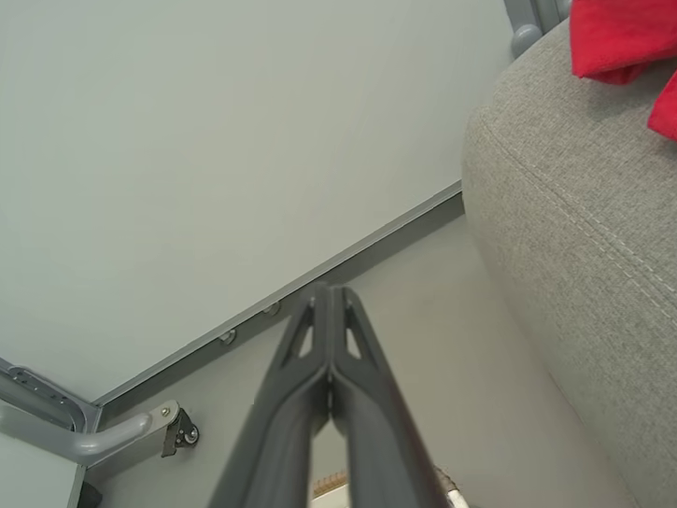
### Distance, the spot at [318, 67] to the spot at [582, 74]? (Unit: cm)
39.8 cm.

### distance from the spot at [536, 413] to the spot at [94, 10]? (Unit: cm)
66.6 cm.

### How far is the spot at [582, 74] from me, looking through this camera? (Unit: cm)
24.3 cm.

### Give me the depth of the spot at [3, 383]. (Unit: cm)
72.1 cm.

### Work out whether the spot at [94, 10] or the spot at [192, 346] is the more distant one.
The spot at [192, 346].

